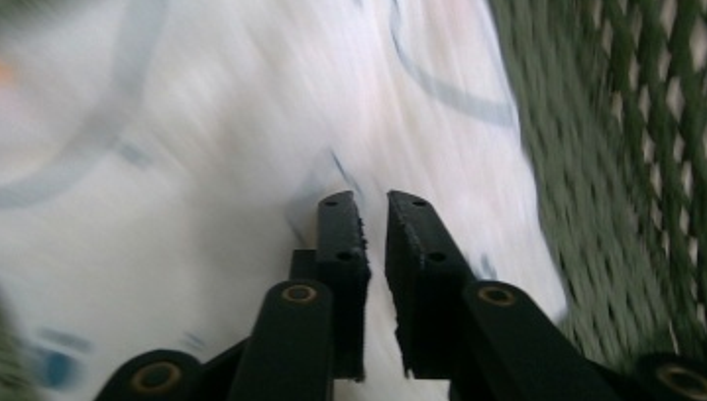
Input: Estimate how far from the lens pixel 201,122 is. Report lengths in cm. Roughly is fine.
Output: 12
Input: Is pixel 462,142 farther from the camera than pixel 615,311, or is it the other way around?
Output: pixel 615,311
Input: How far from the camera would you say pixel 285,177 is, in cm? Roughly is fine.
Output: 13
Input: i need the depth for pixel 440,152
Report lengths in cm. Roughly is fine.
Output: 15
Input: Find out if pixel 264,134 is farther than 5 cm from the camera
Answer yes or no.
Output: yes
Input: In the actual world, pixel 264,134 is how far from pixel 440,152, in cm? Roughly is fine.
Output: 6
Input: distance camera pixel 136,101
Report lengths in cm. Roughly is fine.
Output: 12
